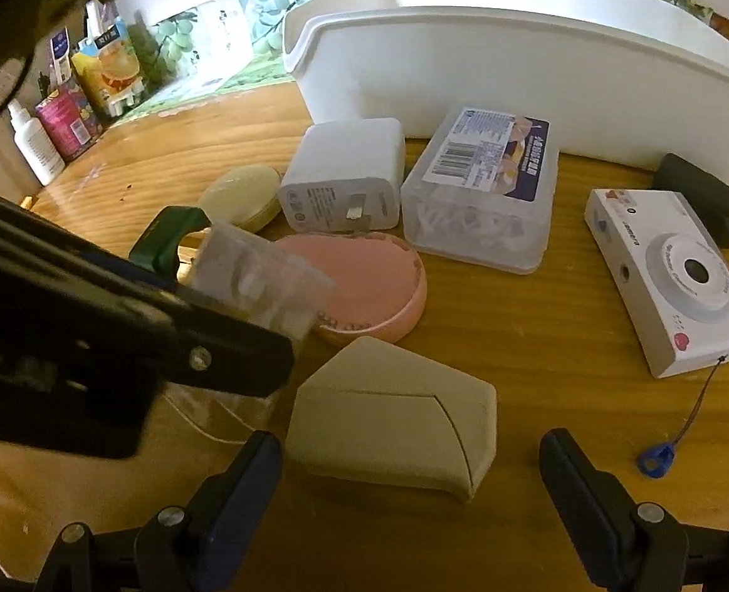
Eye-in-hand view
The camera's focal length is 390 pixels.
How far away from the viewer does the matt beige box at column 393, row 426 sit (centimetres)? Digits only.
10.1
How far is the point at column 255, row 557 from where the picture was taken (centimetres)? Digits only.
10.5
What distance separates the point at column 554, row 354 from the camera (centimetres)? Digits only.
12.9
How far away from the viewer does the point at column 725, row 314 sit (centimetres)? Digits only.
9.9
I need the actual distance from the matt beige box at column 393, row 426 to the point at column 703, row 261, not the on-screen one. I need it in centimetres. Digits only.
14.0
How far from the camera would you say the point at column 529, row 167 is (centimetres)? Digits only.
14.2
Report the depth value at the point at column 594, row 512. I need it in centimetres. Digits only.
6.4
